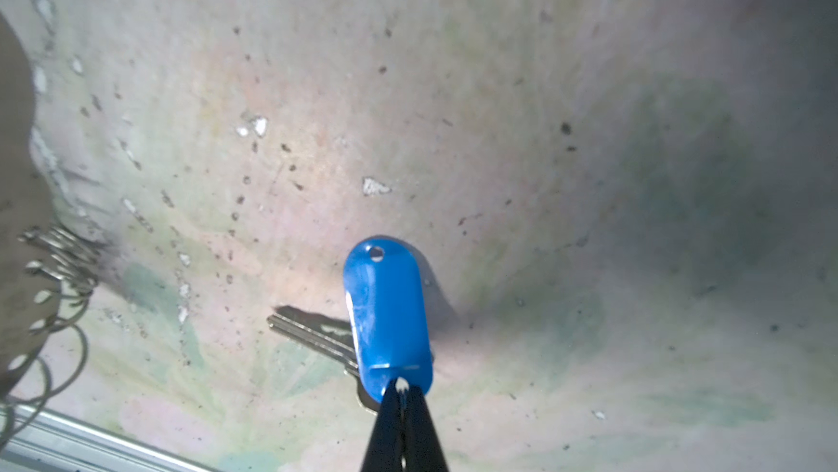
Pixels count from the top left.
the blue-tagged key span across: 2.1 centimeters
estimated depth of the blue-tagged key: 8.8 centimeters
